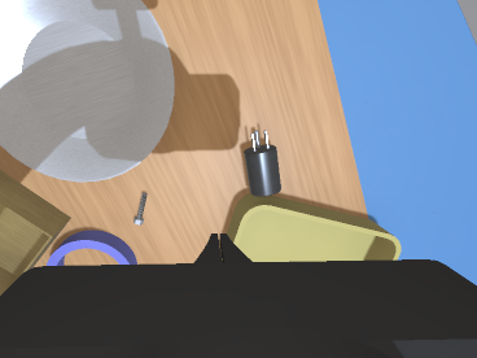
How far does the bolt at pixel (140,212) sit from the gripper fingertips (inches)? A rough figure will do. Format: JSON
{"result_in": 7}
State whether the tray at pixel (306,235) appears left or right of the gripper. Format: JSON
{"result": "right"}
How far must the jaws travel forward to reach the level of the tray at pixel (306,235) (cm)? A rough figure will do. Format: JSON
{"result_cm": 16}
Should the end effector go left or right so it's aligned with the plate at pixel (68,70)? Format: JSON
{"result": "left"}
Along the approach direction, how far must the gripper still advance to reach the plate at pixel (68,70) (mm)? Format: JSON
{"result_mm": 150}
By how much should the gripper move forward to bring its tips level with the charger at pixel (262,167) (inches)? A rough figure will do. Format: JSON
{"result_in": 5}
